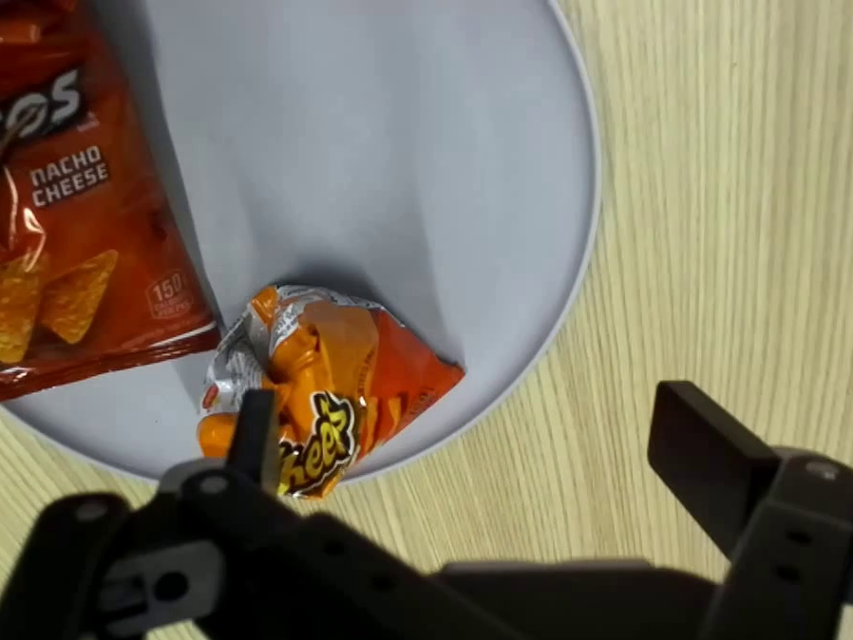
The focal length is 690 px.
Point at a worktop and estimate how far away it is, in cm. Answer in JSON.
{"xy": [765, 191], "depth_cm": 27.1}
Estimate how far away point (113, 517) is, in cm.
10.4
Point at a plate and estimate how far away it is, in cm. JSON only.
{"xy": [500, 141], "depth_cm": 25.2}
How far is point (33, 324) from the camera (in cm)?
23.6
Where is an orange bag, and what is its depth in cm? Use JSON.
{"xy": [339, 380], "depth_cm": 23.4}
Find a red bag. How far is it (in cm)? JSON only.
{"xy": [6, 210], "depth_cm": 21.1}
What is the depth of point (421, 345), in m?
0.286
